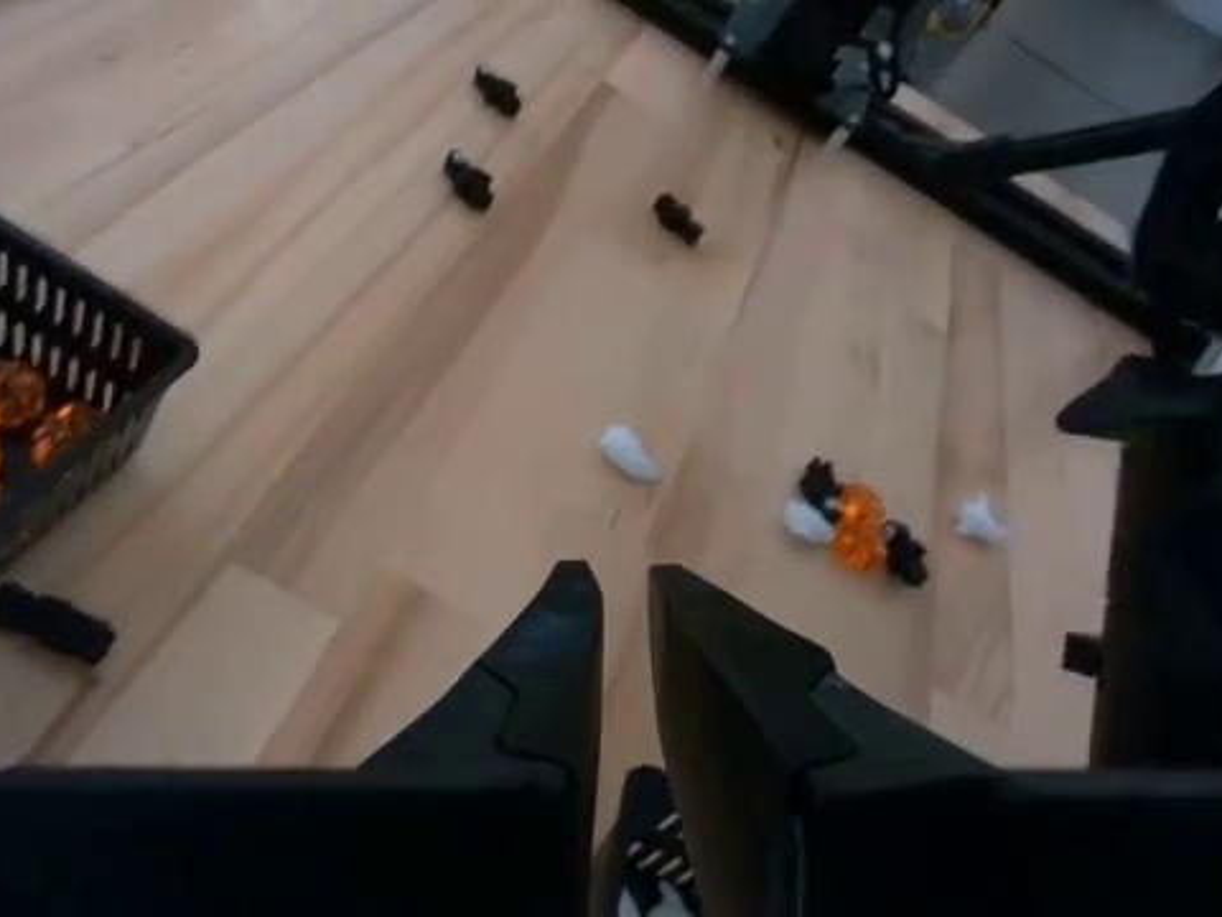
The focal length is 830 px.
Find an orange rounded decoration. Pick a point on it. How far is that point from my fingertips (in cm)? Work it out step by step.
Where the fingertips would meet: pixel (642, 610), depth ~ 11.0 cm
Orange rounded decoration: pixel (3, 385), depth ~ 26.1 cm
Ahead = object depth - fingertip depth = 26.1 - 11.0 = 15.1 cm
Right of the fingertips ~ -18.9 cm
Down from the fingertips ~ -4.5 cm
Total distance = sqrt(ahead**2 + right**2 + down**2) = sqrt(15.1**2 + (-18.9)**2 + (-4.5)**2) = 24.6 cm
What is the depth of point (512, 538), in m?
0.317
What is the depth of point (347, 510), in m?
0.296
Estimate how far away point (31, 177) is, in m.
0.323
